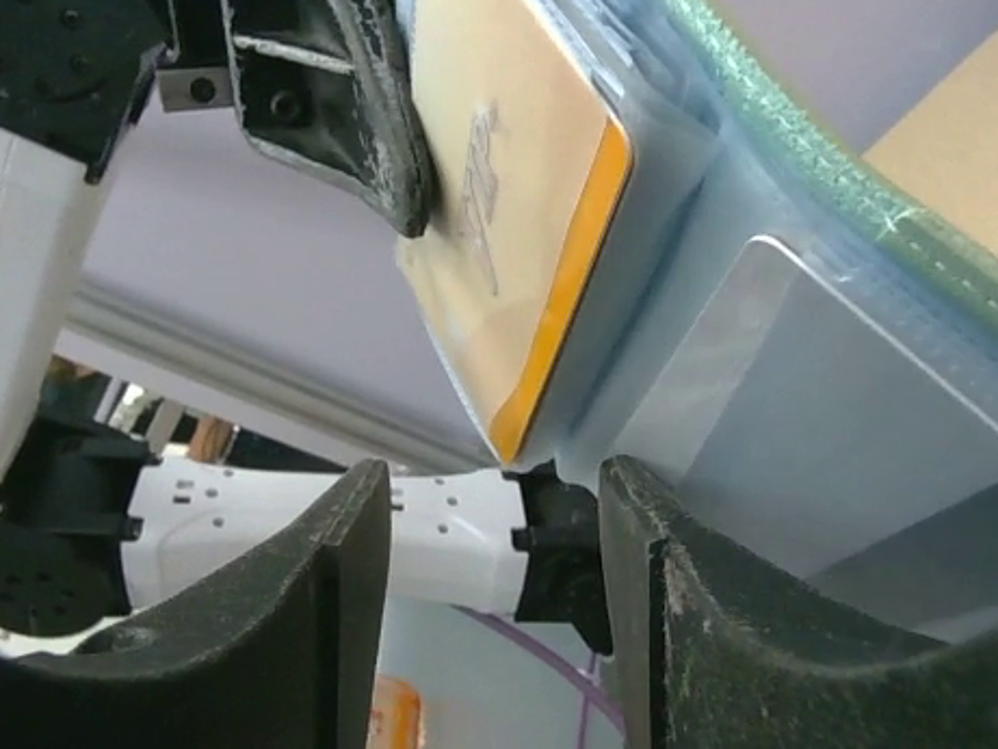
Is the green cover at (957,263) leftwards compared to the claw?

No.

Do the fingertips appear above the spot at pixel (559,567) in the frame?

Yes.

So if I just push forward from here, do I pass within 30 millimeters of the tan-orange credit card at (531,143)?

No.

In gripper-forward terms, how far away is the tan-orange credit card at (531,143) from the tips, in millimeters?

12

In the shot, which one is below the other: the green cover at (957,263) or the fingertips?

The fingertips.

